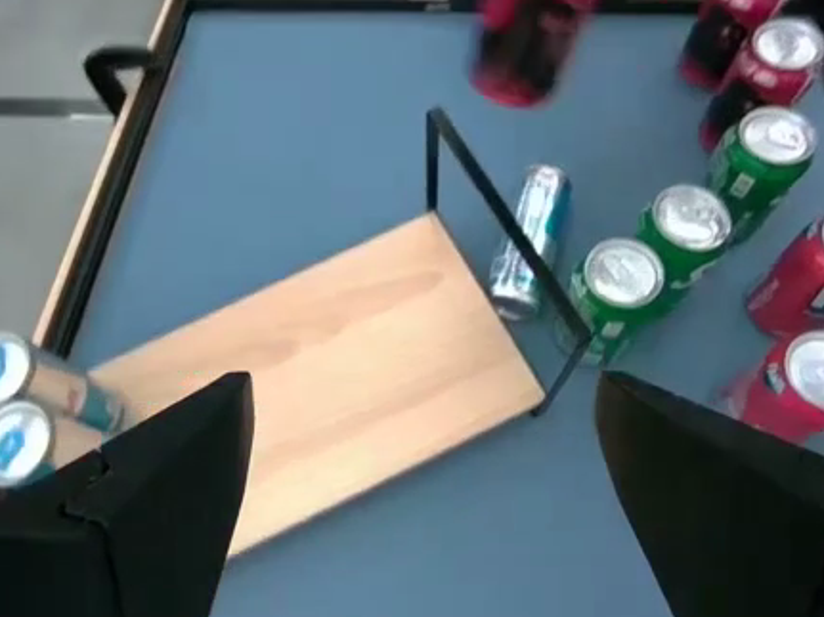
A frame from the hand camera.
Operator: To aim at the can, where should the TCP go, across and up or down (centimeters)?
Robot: The gripper is lined up with the can once it moves 9.2 cm right and 8.1 cm up.
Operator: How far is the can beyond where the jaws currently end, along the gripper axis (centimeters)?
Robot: Along where the gripper points, the separation between its tips and the can is 32.0 cm.
